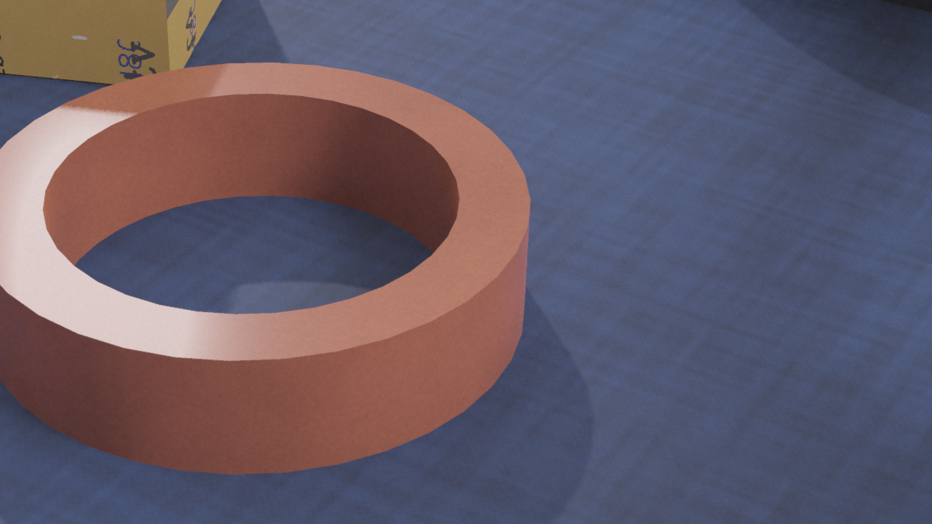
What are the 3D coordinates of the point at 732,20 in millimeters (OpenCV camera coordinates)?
(65, -59, 485)

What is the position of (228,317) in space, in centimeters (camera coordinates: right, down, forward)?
(-4.0, 0.9, 33.5)

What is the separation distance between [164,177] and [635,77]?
4.63 inches

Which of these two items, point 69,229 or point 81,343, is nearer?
point 81,343

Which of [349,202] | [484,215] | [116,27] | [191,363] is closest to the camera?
[191,363]

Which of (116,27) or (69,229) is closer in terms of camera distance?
(69,229)

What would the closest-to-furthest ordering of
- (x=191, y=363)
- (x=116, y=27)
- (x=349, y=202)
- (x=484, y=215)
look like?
(x=191, y=363) < (x=484, y=215) < (x=349, y=202) < (x=116, y=27)

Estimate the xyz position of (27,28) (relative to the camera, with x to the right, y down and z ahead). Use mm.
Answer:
(-97, -52, 443)

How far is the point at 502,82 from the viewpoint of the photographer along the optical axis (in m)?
0.455

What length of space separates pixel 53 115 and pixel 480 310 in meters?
0.100

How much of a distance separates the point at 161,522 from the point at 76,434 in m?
0.027

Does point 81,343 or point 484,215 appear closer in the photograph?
point 81,343

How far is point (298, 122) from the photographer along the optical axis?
0.402 metres

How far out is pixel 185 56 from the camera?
1.494 ft

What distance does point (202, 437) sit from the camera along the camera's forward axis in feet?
1.097

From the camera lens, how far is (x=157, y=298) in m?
0.381

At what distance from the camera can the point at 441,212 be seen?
0.387 m

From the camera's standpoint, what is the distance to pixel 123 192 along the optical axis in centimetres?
39.7

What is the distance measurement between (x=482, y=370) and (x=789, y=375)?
58 millimetres

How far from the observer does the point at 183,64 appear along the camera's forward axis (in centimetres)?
45.5

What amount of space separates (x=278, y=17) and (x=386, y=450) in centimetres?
16.5

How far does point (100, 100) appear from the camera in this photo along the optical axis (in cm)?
39.4

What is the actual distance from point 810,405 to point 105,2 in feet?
0.592
